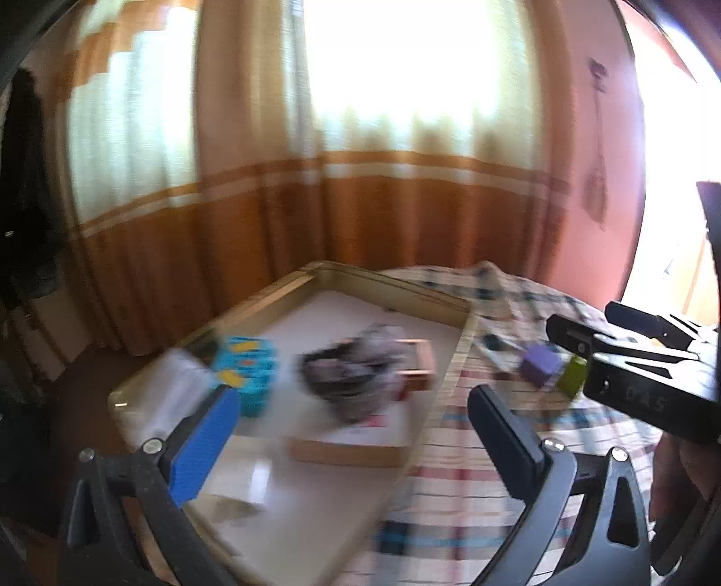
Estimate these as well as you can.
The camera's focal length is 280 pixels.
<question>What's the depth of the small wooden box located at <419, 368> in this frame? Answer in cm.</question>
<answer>Approximately 19.1 centimeters</answer>
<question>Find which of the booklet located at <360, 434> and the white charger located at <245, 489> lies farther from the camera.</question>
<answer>The booklet</answer>
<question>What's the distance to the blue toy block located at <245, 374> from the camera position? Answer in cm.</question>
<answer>Approximately 19.5 centimeters</answer>
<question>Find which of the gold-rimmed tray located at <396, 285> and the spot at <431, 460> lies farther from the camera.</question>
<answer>The gold-rimmed tray located at <396, 285></answer>
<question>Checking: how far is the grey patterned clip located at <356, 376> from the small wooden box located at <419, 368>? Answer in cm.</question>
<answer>Approximately 5.9 centimeters</answer>
